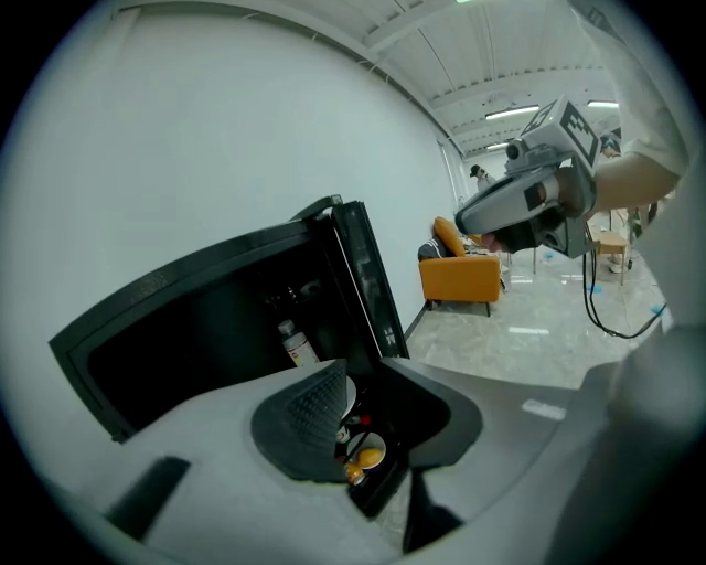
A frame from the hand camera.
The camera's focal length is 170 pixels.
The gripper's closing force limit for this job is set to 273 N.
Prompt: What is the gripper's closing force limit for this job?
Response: 273 N

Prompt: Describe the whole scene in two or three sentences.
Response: A gripper with dark, textured fingertips reaches toward an open black cabinet-like unit against a white wall, with a bottle and some small items inside. On the right, a person's arm holds another grey handheld gripper device with black-and-white square markers. Behind it is a bright room with an orange sofa, a shiny floor and ceiling lights.

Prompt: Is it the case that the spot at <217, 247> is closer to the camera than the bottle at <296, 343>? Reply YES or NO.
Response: YES

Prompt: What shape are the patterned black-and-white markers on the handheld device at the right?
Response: Square

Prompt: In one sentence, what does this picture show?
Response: A wide-angle view from a gripper pointing at an open black compartment holding a bottle and small items, with a second handheld gripper and an orange sofa to the right.

